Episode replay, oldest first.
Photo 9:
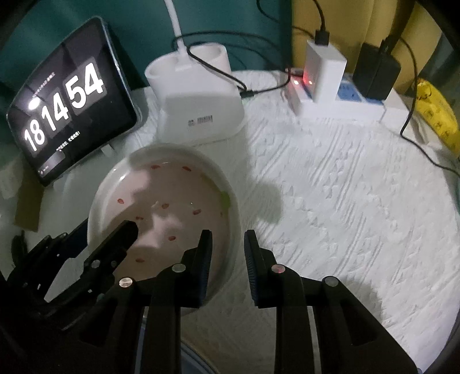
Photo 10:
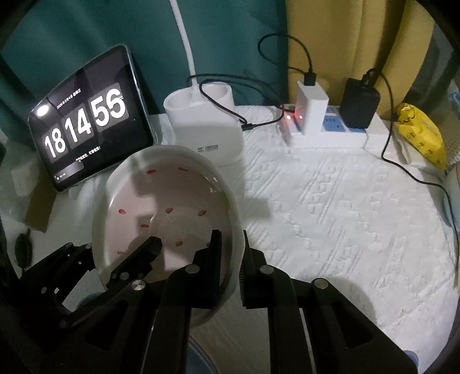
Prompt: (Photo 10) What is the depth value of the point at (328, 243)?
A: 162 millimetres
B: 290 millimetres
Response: A

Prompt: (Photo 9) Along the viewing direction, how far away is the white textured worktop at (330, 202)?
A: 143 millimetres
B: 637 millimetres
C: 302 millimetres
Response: A

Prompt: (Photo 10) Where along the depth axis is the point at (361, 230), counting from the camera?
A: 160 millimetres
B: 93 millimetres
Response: A

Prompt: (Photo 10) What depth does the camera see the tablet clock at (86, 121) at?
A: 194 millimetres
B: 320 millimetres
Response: A

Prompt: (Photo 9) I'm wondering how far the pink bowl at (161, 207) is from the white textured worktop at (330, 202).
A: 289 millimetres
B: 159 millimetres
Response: B

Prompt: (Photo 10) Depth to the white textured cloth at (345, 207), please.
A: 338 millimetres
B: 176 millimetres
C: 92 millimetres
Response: B

